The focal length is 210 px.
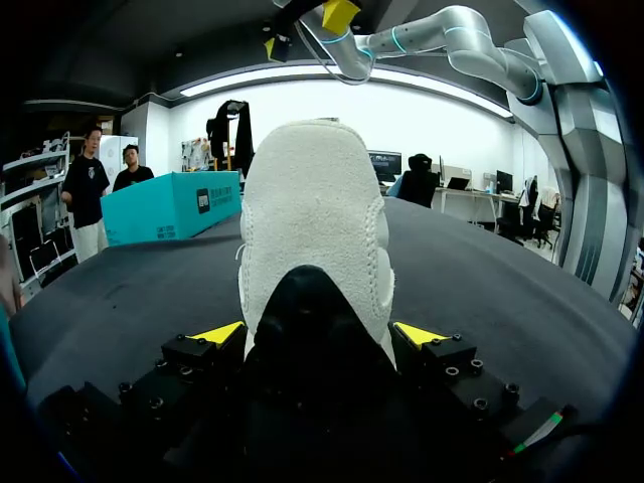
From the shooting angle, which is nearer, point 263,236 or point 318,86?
point 263,236

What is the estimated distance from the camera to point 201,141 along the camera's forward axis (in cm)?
277.8

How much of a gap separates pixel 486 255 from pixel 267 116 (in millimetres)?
3348

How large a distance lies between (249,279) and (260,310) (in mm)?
13

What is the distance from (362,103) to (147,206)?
3315 millimetres

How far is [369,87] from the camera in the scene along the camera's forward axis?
258.0 centimetres

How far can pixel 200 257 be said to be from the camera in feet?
0.923

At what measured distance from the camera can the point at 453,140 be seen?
9.272 ft

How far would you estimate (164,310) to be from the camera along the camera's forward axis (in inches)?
5.99

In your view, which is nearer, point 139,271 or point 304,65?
point 139,271

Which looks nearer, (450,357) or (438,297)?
(450,357)

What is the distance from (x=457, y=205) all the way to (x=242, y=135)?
3.548 metres

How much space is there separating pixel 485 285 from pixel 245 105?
2.656 m

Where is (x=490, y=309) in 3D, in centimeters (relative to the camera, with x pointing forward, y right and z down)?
(13.5, 14.7, 5.4)

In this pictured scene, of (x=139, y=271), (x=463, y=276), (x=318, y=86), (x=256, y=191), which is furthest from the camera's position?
(x=318, y=86)

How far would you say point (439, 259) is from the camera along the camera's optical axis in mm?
247

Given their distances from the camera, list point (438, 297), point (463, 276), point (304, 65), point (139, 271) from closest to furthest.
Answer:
point (438, 297) → point (463, 276) → point (139, 271) → point (304, 65)

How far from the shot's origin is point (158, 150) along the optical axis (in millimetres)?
2534

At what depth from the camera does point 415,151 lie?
291.7 cm

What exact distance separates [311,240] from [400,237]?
0.986 ft

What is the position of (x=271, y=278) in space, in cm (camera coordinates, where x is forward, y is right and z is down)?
(7.7, -1.8, 1.2)

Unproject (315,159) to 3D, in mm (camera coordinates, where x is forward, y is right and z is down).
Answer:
(76, -2, -33)

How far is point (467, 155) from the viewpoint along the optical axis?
290.3 centimetres
